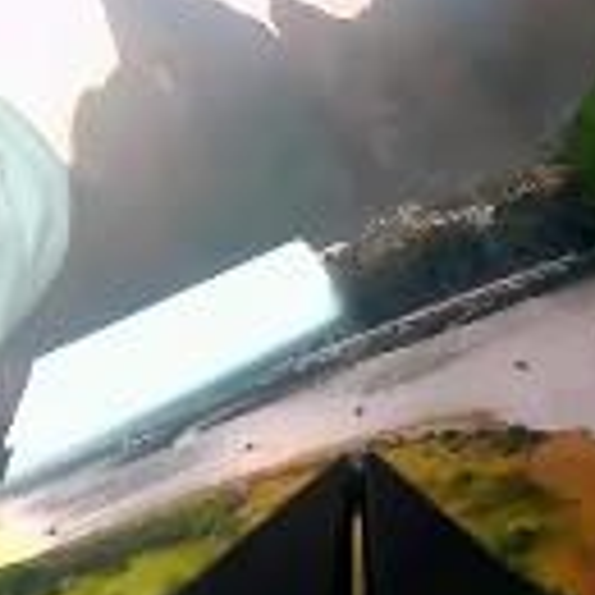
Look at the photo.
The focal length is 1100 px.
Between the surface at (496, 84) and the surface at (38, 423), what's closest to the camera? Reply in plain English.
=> Comparing the surface at (496, 84) with the surface at (38, 423), the nearer to the camera is the surface at (38, 423).
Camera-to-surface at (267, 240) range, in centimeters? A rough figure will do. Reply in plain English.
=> The estimated depth of the surface at (267, 240) from the camera is 75 centimeters.
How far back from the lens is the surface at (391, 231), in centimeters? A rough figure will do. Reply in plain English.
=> The surface at (391, 231) sits 78 centimeters from the camera.
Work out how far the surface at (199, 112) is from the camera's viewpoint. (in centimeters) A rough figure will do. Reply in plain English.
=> The surface at (199, 112) lies at roughly 77 centimeters from the camera.
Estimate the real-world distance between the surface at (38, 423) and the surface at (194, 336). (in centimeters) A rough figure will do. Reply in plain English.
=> A straight line from the surface at (38, 423) to the surface at (194, 336) would be 11 centimeters long.
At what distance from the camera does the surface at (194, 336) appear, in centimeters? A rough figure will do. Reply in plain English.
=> Judging by eye, the surface at (194, 336) is 71 centimeters from the camera.
